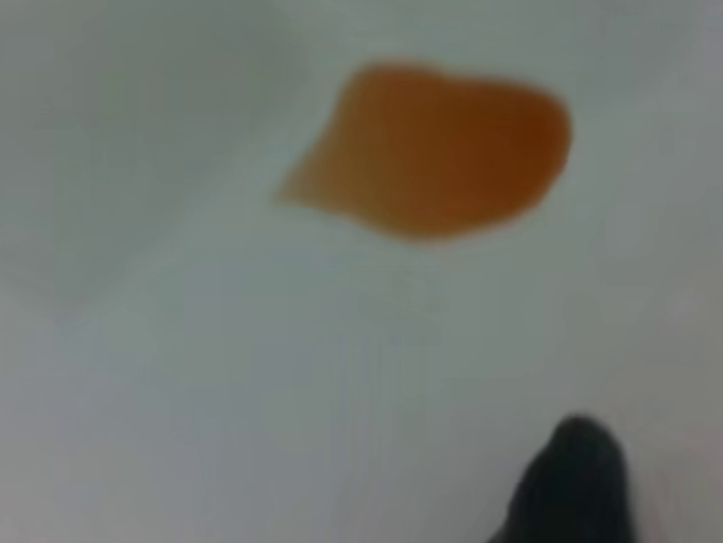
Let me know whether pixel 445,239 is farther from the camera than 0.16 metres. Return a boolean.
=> true
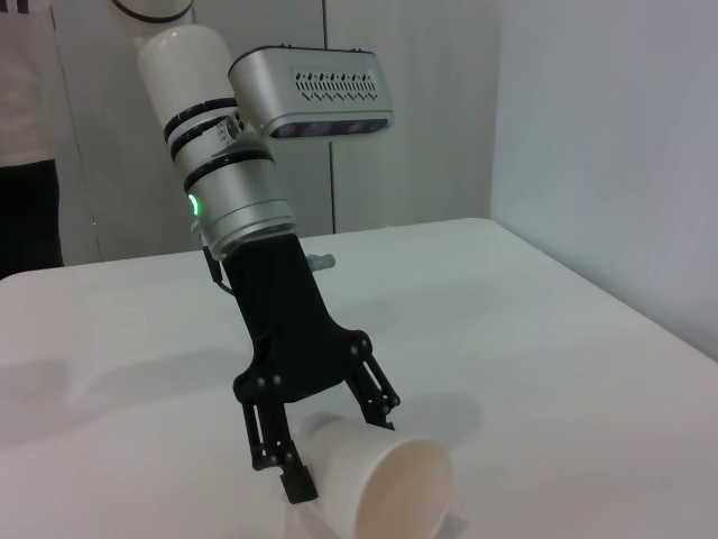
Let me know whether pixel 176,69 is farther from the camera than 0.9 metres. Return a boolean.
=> false
